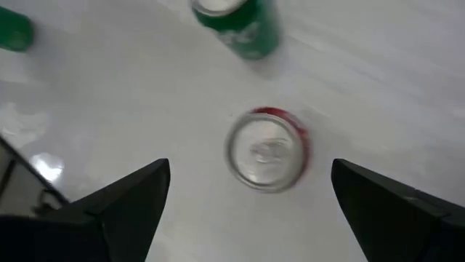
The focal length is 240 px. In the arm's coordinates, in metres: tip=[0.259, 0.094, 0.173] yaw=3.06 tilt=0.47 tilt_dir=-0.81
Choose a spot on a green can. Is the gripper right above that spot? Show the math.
Green can: at (241, 20)
Where the gripper would land: (278, 154)
Offset right in the image ≈ -0.030 m
Offset up in the image ≈ 0.100 m
Image right, in the arm's axes = (cos(yaw), sin(yaw)) = (cos(3.06), sin(3.06)) = (-0.997, 0.082)
Image up, in the arm's axes = (-sin(yaw), cos(yaw)) = (-0.082, -0.997)
Move = offset right * image right + offset up * image up = -0.030 * (-0.997, 0.082) + 0.100 * (-0.082, -0.997) = (0.022, -0.102) m
Goal = tip + move = (0.259, 0.094) + (0.022, -0.102) = (0.281, -0.008) m
Distance to move = sqrt(0.022^2 + (-0.102)^2) = 0.104 m
Lined up (within 0.02 m)? 0.104 >= 0.02, so no
